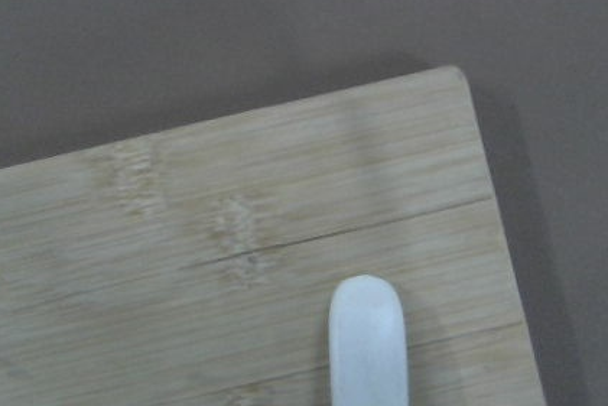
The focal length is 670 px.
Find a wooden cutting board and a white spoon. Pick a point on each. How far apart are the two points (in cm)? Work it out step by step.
Wooden cutting board: pixel (106, 309), depth ~ 16.3 cm
White spoon: pixel (366, 314), depth ~ 15.2 cm
Gap across the image ~ 6.2 cm
Depth gap = 16.3 - 15.2 = 1.1 cm
Total distance = sqrt(gap across the image**2 + depth gap**2) = sqrt(6.2**2 + 1.1**2) = 6.3 cm
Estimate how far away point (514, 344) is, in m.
0.162
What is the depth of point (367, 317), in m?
0.152
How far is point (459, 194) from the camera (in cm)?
16.4
